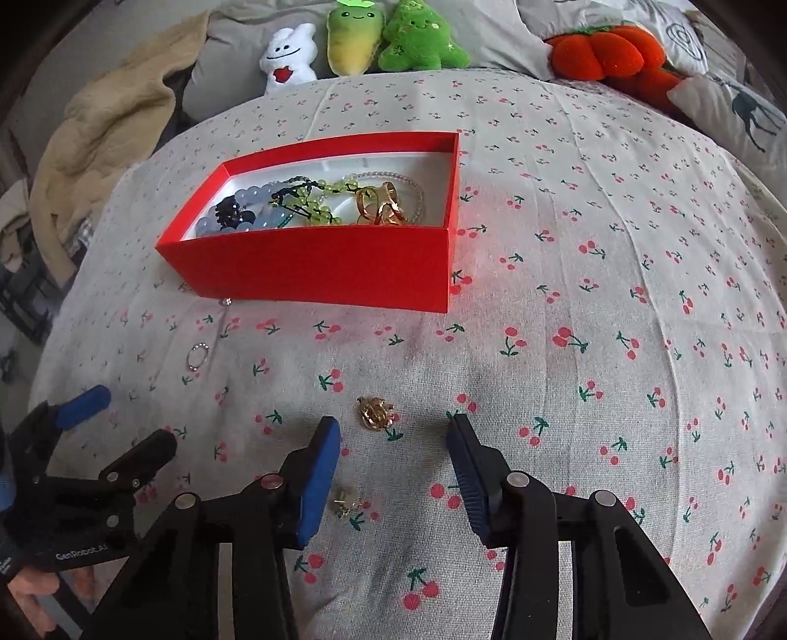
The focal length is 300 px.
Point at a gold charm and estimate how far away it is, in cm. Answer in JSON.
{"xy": [376, 412], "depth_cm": 12.7}
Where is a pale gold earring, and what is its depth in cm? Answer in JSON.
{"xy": [344, 501], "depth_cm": 11.1}
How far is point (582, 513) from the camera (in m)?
0.062
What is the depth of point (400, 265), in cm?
12.5
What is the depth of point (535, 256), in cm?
15.9
